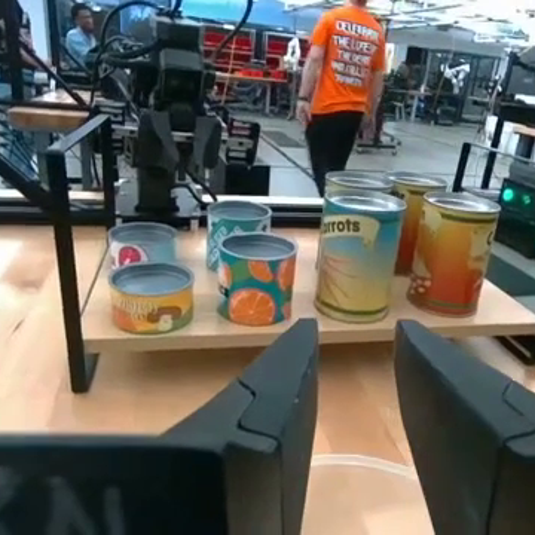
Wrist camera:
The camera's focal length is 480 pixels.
Give your best guess for how wide the can at (361, 222) is.
roughly 6 cm
how far the blue-lidded tin at (237, 216) from the can at (361, 222)
roughly 15 cm
The blue-lidded tin at (237, 216) or the can at (361, 222): which one is farther away from the camera?
the blue-lidded tin
